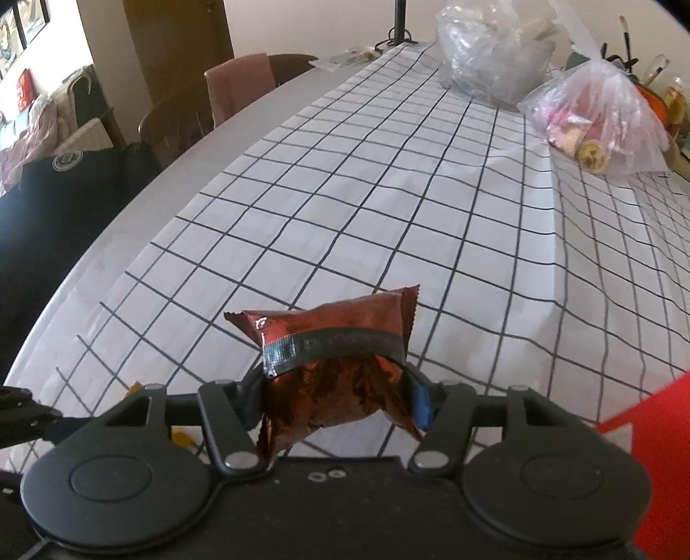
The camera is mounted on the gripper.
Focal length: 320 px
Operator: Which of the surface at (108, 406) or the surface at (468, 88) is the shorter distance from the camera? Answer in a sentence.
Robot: The surface at (108, 406) is closer.
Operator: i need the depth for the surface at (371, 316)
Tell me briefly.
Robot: Maybe 129 mm.
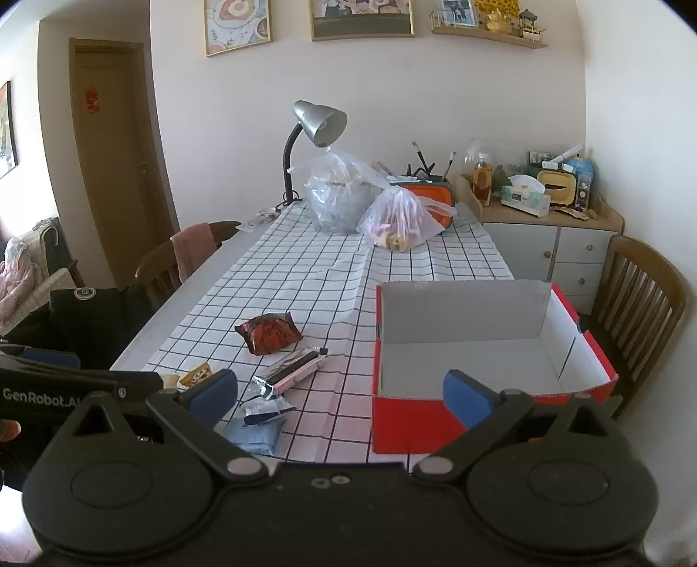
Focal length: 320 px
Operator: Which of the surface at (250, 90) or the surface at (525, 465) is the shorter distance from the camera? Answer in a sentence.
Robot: The surface at (525, 465) is closer.
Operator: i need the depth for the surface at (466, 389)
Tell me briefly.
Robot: Maybe 104 mm.
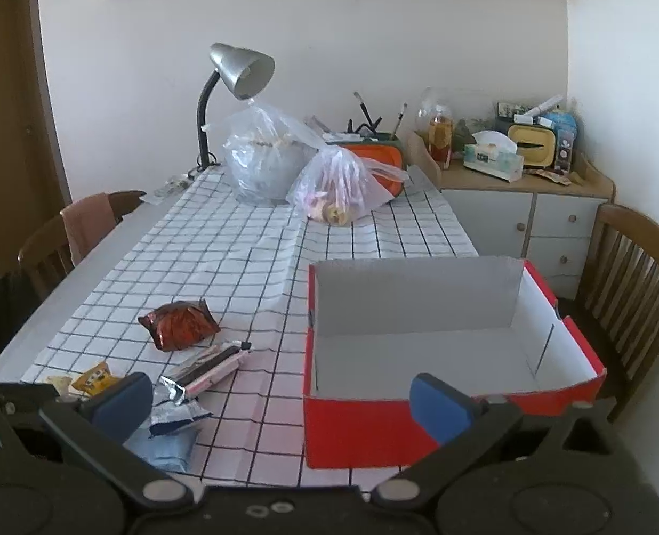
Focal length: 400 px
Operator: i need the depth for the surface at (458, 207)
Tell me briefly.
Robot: Maybe 998 mm.
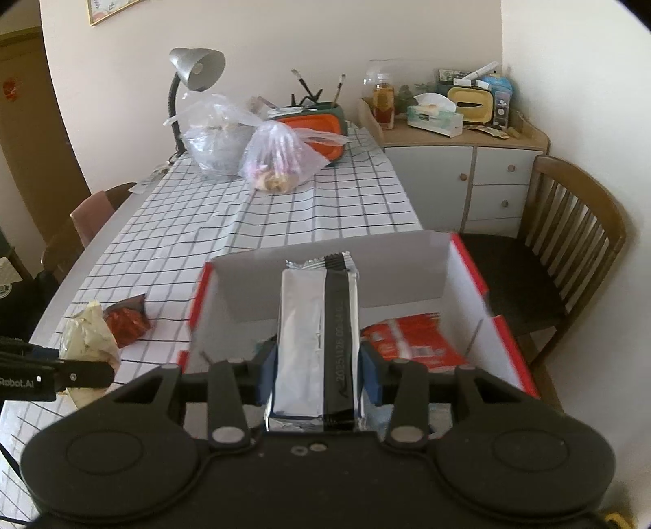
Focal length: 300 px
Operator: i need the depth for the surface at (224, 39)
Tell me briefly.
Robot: Maybe 770 mm.
